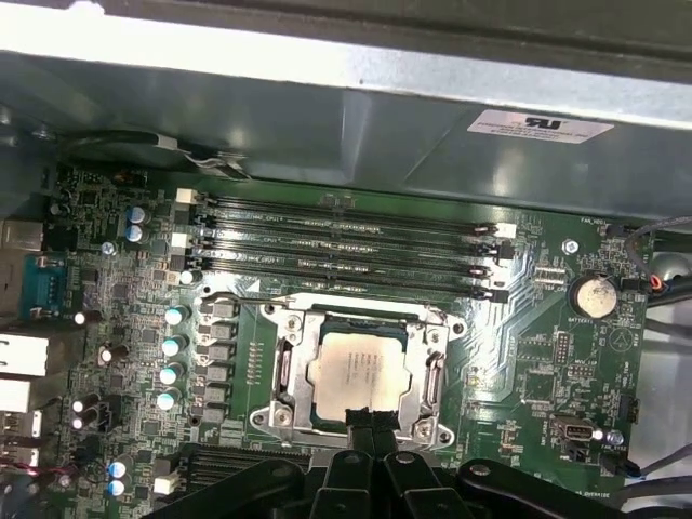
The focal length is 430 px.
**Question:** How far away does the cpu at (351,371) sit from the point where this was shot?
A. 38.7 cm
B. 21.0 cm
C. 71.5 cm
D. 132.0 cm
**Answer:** B

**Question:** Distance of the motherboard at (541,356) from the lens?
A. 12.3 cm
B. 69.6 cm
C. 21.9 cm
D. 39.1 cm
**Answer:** C

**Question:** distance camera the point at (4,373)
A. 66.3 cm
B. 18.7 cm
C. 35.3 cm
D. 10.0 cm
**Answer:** B

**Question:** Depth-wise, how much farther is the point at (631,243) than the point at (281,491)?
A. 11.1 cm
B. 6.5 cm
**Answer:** A

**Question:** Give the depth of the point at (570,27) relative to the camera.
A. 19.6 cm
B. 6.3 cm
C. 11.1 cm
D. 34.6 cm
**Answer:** B

